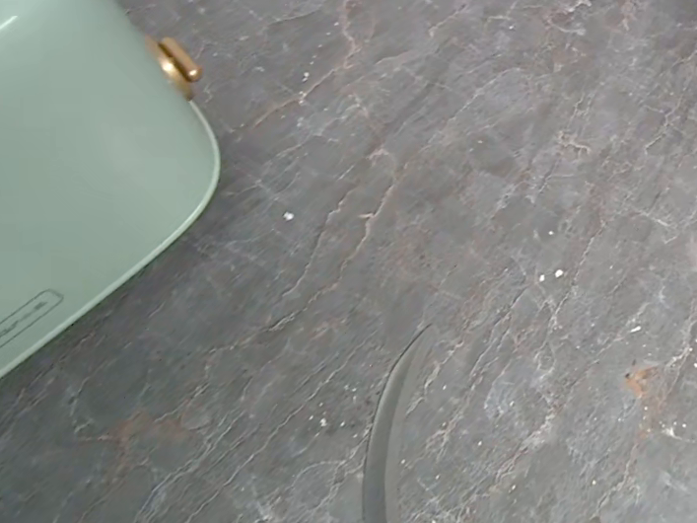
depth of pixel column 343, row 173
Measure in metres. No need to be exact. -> 0.41
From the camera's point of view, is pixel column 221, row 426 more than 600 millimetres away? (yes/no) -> no
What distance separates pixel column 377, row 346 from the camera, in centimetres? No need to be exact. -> 37
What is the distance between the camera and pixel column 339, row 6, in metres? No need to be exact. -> 0.46
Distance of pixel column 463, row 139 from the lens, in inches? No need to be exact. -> 16
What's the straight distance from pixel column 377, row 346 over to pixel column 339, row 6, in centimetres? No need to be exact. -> 22
